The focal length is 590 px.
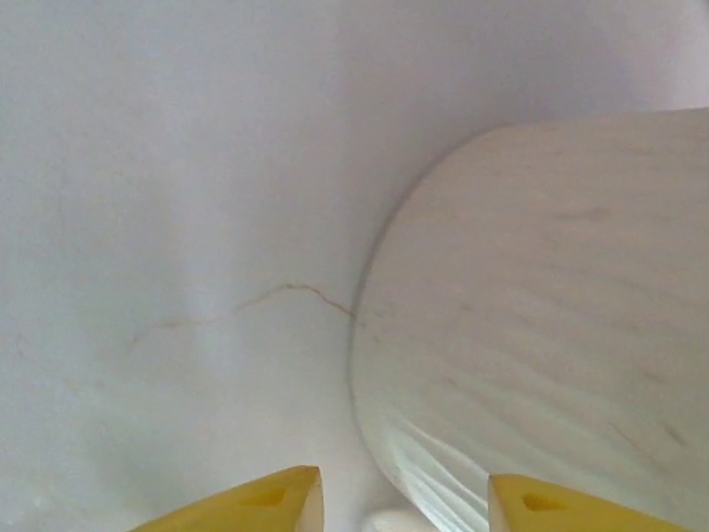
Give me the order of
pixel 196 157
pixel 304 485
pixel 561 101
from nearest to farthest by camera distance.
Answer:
1. pixel 304 485
2. pixel 196 157
3. pixel 561 101

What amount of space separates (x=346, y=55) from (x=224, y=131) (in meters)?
0.06

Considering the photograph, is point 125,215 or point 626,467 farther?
point 125,215

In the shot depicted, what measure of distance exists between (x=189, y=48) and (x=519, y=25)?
0.17 meters

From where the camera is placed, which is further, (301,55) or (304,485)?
(301,55)

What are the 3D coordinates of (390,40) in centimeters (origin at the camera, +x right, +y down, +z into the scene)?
(1.6, -9.6, 25.0)

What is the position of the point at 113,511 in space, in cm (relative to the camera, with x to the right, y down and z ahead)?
(-9.0, 9.3, 22.3)

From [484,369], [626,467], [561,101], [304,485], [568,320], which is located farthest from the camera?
[561,101]

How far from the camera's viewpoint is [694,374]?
13.2 centimetres

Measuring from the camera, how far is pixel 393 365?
0.774 ft

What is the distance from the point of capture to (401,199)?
0.27 meters

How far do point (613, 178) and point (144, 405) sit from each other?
0.18m

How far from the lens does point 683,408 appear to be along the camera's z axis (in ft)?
0.43

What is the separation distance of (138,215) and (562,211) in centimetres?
14.6

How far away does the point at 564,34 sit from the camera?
1.009 ft

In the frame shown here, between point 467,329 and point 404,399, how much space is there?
0.05 m

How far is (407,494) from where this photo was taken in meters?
0.26

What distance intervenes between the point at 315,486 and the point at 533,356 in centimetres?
10.8

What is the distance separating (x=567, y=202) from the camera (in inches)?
7.61

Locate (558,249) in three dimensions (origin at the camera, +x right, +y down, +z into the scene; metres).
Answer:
(0.066, -0.005, 0.183)

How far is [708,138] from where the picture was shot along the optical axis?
168 mm

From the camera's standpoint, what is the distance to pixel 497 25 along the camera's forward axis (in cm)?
28.1
